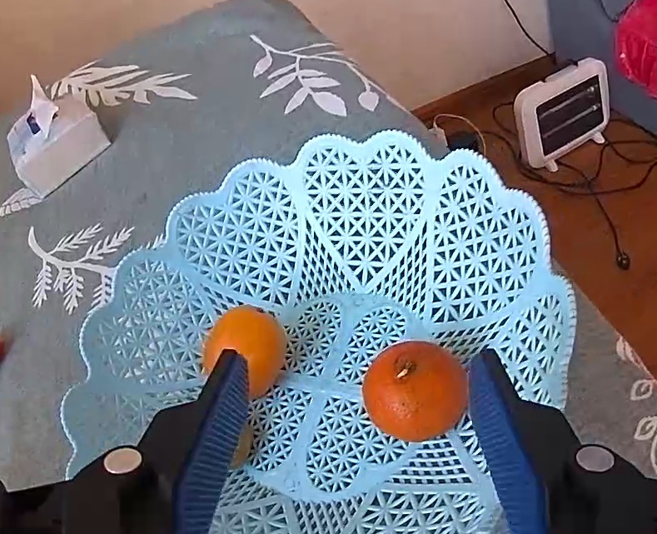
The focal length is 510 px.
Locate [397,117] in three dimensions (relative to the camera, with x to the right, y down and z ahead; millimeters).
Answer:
(47, -102, 339)

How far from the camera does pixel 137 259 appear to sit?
251mm

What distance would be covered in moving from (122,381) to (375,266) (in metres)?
0.135

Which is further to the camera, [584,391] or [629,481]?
[584,391]

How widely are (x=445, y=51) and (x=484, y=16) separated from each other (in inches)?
6.54

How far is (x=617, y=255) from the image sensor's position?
1.031 metres

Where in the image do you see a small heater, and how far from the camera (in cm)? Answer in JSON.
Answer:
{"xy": [564, 113], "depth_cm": 118.3}

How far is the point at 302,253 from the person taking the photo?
0.867 feet

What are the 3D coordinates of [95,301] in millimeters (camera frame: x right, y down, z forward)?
(-157, 25, 321)

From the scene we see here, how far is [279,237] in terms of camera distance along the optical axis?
0.267m

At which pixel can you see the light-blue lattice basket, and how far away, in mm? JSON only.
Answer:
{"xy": [360, 205], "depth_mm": 251}

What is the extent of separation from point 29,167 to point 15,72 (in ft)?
2.925

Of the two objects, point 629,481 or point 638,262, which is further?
point 638,262

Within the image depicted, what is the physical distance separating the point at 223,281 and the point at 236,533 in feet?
0.428

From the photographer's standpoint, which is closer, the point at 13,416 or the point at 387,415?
the point at 387,415

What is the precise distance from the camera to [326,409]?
217 millimetres

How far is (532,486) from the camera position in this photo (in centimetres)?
7.4

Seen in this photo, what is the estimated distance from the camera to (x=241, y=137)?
1.258 ft

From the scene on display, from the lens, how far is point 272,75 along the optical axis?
43.7 cm
